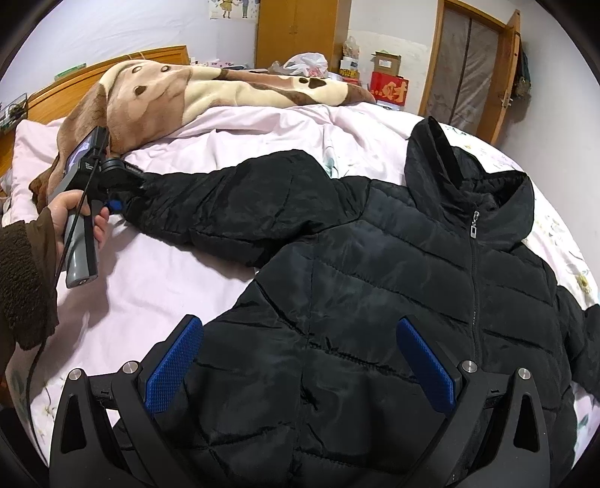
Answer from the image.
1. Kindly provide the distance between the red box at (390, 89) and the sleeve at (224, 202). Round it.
99 inches
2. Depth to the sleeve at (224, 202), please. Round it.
10 inches
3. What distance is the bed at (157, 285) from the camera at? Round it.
9 inches
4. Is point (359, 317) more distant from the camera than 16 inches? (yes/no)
No
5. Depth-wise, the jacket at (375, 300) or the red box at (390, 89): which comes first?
The jacket
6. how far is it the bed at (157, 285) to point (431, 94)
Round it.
121 inches
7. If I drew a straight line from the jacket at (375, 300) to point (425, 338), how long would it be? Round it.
4 inches
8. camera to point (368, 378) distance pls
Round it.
6 inches
